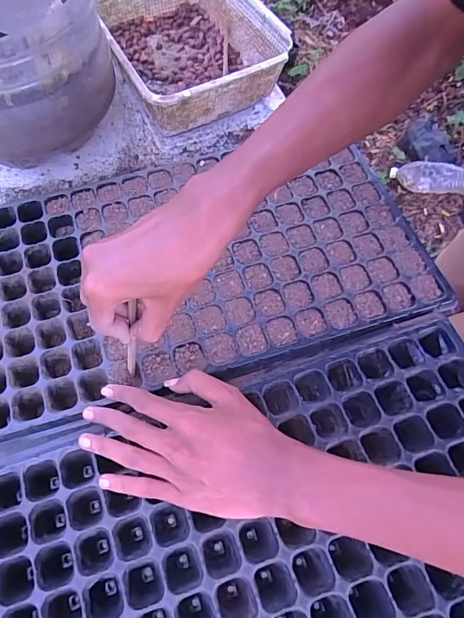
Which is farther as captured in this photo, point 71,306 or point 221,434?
point 71,306

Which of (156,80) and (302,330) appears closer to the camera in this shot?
(302,330)

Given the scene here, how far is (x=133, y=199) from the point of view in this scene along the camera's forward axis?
1.515ft

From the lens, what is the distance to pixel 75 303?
0.421 meters

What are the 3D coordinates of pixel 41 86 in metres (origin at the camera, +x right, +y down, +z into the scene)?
(-0.207, -0.240, 0.397)

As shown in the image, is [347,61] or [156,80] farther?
[156,80]

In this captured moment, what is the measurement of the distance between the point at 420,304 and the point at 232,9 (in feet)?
1.677

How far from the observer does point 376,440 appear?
39.7 cm

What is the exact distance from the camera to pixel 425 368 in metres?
0.413

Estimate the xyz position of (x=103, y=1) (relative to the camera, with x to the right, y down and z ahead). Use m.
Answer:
(-0.201, -0.479, 0.580)

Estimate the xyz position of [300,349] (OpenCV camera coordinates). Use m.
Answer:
(0.061, 0.037, 0.415)

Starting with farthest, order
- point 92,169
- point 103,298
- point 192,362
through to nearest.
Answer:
point 92,169
point 192,362
point 103,298

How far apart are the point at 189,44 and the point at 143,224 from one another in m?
0.509

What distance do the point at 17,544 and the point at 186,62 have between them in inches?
25.88

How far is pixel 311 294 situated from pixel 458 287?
35.5 cm

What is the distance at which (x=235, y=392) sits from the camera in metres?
0.358

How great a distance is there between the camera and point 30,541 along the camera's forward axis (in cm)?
31.8

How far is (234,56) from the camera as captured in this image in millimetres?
616

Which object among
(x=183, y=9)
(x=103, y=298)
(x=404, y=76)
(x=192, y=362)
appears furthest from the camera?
(x=183, y=9)

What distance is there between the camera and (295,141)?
0.286 m

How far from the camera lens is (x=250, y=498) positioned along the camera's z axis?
0.327 metres

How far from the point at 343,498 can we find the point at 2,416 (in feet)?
1.008

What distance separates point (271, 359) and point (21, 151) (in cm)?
37.3
